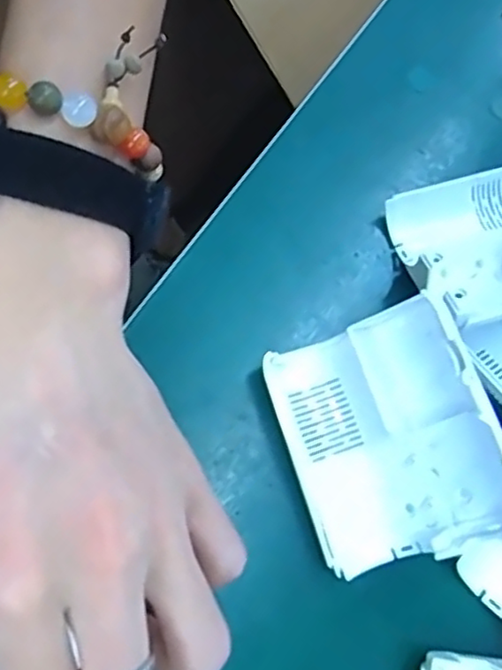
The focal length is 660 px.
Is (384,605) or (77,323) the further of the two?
(384,605)

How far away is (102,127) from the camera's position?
19.8cm

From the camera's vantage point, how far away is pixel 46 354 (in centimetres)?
18.9

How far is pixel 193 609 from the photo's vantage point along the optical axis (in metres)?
0.196

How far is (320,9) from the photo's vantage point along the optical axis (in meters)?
0.410

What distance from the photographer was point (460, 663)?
9.21 inches

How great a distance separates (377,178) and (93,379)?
160mm

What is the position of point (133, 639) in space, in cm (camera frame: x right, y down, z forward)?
(-3.1, 7.9, 18.0)

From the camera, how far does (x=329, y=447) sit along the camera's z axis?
246mm

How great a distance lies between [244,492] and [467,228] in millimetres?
143

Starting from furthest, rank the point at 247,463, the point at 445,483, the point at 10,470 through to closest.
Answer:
the point at 247,463 > the point at 445,483 > the point at 10,470

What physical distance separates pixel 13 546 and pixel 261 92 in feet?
0.859

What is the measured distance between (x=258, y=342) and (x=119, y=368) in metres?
0.068

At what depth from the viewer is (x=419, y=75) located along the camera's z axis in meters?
0.304

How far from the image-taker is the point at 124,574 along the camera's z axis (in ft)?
0.582

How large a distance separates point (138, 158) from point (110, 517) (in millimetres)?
112

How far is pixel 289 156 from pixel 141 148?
3.56 inches

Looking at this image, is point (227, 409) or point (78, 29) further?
point (227, 409)

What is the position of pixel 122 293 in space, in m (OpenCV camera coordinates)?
(-0.041, -0.014, 0.212)

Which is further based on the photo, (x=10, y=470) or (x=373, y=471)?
(x=373, y=471)

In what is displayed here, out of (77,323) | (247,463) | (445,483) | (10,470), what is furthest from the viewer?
(247,463)

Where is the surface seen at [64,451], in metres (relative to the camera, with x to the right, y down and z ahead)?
(-0.050, 0.031, 0.179)

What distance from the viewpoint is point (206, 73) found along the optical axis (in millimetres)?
351
